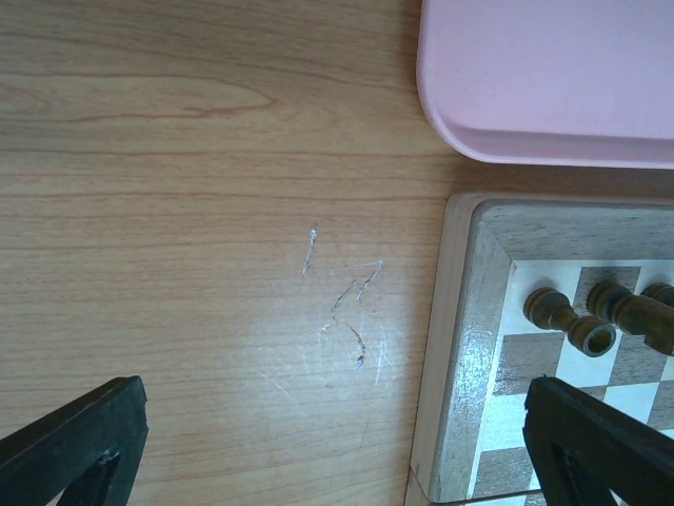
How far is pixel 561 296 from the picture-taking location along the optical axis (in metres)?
0.162

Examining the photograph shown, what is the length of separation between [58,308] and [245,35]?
123mm

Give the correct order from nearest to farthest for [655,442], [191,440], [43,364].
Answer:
[655,442]
[43,364]
[191,440]

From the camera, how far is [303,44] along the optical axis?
0.479ft

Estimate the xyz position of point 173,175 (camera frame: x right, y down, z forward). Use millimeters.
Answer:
(-58, -29, 150)

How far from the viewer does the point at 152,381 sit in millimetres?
172

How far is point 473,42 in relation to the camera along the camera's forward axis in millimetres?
155

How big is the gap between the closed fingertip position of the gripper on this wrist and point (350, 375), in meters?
0.099

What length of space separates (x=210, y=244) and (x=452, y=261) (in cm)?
9.8

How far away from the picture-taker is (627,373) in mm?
193

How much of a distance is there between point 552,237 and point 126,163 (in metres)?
0.163

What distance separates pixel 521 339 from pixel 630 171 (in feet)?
0.313

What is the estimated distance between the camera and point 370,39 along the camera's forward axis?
0.150 metres

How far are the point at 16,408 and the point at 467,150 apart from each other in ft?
0.671

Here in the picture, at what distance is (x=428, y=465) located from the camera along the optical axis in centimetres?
19.3

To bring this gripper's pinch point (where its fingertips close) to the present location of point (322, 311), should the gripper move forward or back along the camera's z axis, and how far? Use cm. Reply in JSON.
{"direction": "forward", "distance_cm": 8.4}

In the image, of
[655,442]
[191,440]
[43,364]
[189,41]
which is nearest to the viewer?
[655,442]

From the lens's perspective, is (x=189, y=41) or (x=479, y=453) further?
(x=479, y=453)

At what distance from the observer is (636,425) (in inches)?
2.66

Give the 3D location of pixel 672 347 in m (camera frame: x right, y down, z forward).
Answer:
(0.120, 0.033, 0.145)

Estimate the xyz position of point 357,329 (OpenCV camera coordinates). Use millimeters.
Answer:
(11, 33, 185)

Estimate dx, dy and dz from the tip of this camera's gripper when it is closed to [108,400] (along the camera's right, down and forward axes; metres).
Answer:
(-0.045, -0.006, -0.014)

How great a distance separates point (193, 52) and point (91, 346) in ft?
0.388

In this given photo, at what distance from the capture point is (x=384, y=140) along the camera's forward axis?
162mm

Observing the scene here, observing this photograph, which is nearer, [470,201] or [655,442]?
[655,442]

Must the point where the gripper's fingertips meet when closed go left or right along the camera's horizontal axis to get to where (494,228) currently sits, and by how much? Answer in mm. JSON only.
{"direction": "right", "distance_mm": 60}

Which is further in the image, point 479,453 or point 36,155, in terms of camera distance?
point 479,453
